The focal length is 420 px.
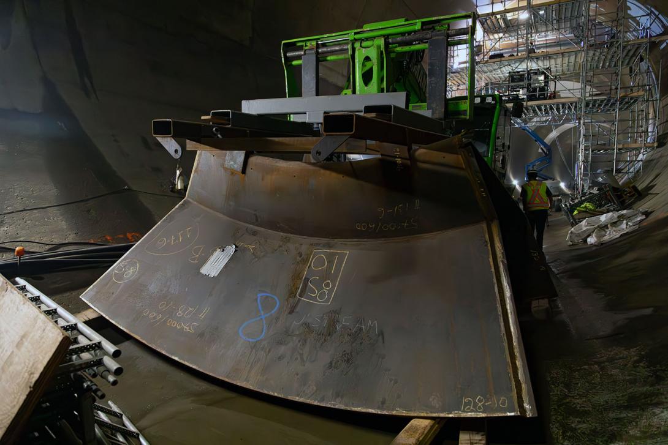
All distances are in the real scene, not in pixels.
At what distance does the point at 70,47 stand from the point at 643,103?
540 inches

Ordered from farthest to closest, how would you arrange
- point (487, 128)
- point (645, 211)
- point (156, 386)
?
point (645, 211)
point (487, 128)
point (156, 386)

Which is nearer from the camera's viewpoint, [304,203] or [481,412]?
[481,412]

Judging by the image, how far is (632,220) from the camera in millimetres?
5969

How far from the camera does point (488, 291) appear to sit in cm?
229

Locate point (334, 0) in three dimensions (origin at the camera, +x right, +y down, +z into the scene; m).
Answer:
(0.02, -5.55, 10.44)

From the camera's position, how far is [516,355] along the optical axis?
6.69 ft

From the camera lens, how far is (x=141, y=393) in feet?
8.20

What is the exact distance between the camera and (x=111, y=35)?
6.05m

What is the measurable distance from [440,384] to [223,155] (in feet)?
7.33

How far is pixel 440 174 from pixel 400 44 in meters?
1.96

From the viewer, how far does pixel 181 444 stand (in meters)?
2.09

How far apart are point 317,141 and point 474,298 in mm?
1311

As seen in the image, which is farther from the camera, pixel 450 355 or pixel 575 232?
pixel 575 232

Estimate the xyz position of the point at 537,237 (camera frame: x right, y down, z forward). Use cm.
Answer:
(297, 22, 612)

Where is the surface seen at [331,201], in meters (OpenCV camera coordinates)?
(-0.02, -0.15, 2.84)

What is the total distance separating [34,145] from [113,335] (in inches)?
129

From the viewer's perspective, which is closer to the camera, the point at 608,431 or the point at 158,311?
the point at 608,431

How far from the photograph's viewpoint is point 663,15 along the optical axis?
33.9 ft

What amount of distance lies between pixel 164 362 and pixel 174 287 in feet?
1.66

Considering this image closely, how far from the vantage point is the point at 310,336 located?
247 cm

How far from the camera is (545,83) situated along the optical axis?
13.3 metres

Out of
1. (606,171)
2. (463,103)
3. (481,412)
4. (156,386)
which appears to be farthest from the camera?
(606,171)
